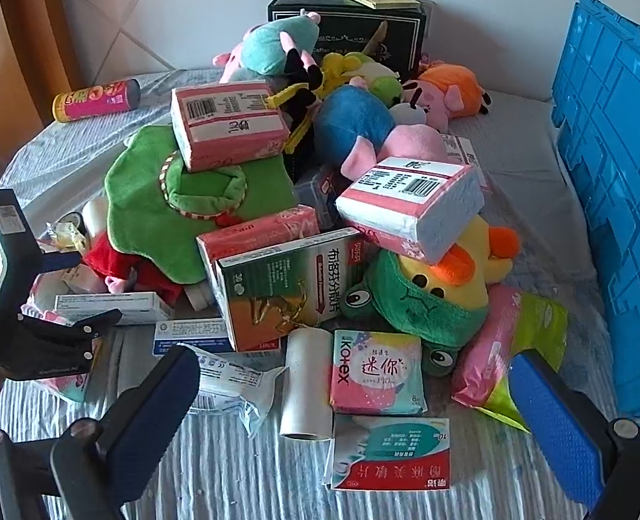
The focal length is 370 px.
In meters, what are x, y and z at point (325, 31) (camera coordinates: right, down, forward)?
(0.003, -0.406, 0.572)

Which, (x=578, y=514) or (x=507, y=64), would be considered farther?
(x=507, y=64)

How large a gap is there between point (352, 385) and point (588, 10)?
60.5cm

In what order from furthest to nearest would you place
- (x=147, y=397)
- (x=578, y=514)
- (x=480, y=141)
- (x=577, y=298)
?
(x=480, y=141)
(x=577, y=298)
(x=578, y=514)
(x=147, y=397)

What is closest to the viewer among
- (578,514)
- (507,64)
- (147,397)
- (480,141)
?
(147,397)

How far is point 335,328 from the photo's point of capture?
38.0 cm

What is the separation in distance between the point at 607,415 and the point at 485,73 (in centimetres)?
72.7

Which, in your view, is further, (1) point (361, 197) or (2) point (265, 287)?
(1) point (361, 197)

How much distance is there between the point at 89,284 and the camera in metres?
0.389

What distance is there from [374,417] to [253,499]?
0.139 m

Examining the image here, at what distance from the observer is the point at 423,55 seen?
1.972 feet

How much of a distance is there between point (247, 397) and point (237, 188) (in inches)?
8.36

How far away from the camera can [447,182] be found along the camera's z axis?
296mm

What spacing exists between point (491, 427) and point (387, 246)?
212mm

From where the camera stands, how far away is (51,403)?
328 millimetres

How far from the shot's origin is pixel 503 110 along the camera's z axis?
66.2 centimetres

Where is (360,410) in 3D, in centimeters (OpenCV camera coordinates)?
(3.4, 13.3, 30.7)

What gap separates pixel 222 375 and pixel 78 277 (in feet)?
0.797

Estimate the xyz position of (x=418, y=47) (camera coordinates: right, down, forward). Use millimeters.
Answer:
(174, -387, 580)

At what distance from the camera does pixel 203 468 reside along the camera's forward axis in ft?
0.996

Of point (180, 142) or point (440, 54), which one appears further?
point (440, 54)

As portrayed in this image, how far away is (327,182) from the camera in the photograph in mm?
427

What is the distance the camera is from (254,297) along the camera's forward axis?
1.059 ft
